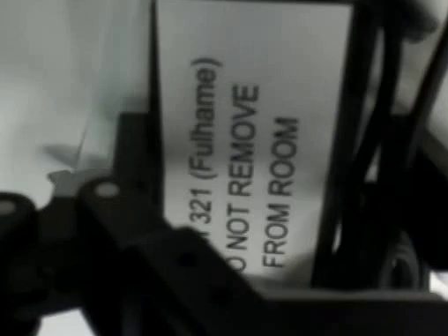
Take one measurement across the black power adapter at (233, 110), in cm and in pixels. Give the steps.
Physical size ≈ 5.1 cm
Edges: (152, 95), (357, 135)
Size in pixels = √((357 - 152)² + (135 - 95)²) = 209 px
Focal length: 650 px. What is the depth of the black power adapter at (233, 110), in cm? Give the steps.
Distance from the camera = focal length · physical size / size in pixels = 650 · 5.1 / 209 = 15.9 cm
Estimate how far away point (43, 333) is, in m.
0.218
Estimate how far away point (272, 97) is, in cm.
14.7
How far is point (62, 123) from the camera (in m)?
0.186
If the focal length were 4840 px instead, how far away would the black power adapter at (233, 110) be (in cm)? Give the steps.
Distance from the camera = focal length · physical size / size in pixels = 4840 · 5.1 / 209 = 118.1 cm
